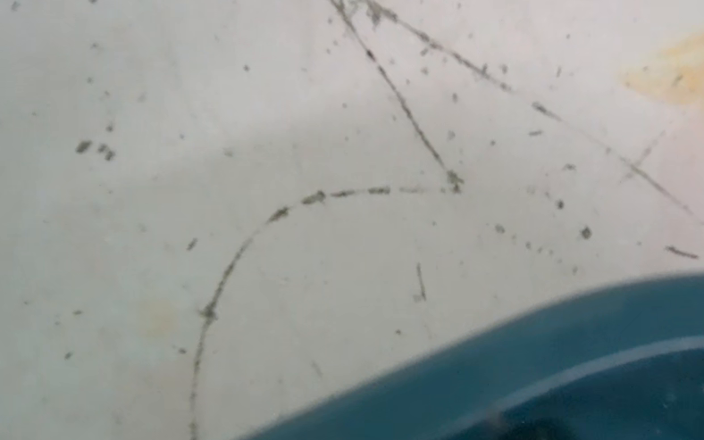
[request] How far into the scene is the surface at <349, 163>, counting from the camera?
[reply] 117 mm.
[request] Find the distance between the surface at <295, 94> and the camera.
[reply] 121 mm.
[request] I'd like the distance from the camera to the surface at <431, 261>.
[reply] 111 mm.
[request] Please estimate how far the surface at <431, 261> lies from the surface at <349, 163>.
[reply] 23 mm.
